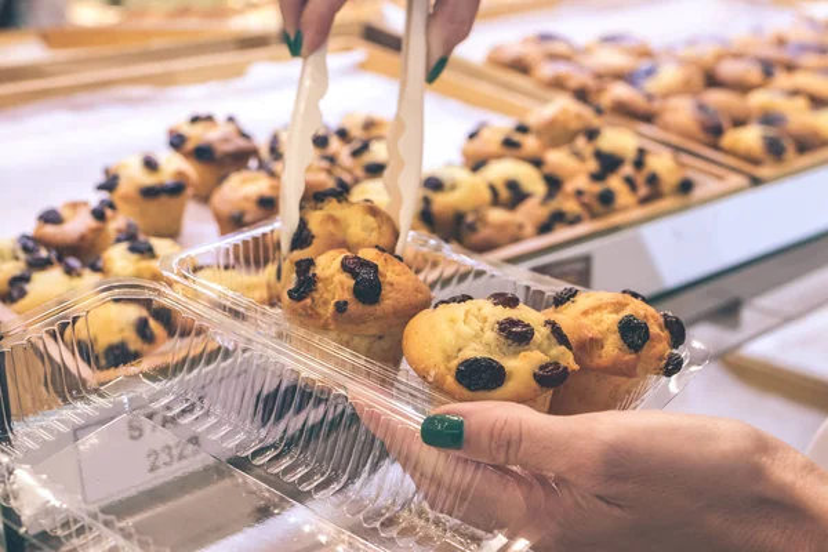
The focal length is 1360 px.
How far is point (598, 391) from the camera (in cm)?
43.3
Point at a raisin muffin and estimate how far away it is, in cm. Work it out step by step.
Pixel: (489, 351)
Endpoints: (405, 336), (577, 366)
Size in pixels = √((577 − 405)² + (366 − 336)²) = 175 px
True size ≈ 5.3 cm
Depth = focal length × true size ÷ size in pixels = 1360 × 5.3 ÷ 175 = 41.2 cm
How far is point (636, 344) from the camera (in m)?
0.422
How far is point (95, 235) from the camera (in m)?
0.548
